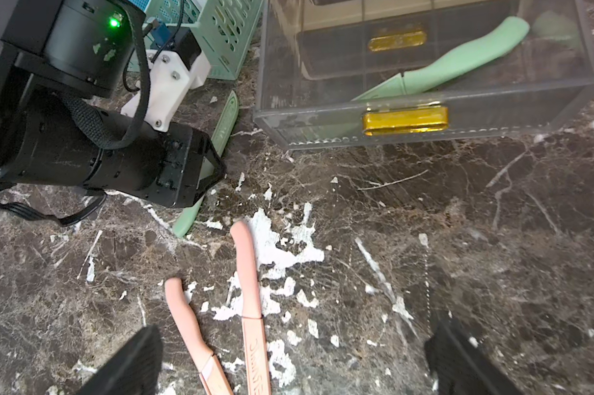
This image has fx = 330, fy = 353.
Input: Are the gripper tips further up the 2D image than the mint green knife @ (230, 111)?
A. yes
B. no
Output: B. no
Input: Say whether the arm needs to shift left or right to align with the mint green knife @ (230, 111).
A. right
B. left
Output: B. left
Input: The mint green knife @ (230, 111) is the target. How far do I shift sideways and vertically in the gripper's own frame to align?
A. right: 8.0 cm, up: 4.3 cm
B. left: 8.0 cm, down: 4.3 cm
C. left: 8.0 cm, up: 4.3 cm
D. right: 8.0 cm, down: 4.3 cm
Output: B. left: 8.0 cm, down: 4.3 cm
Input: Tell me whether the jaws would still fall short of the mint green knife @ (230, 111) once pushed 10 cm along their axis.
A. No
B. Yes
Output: B. Yes
